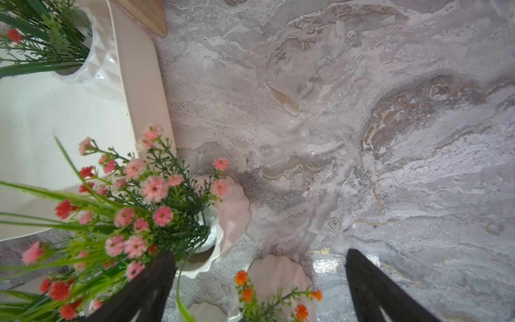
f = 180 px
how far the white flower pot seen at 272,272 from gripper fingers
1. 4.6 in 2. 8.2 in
1. 4.6 in
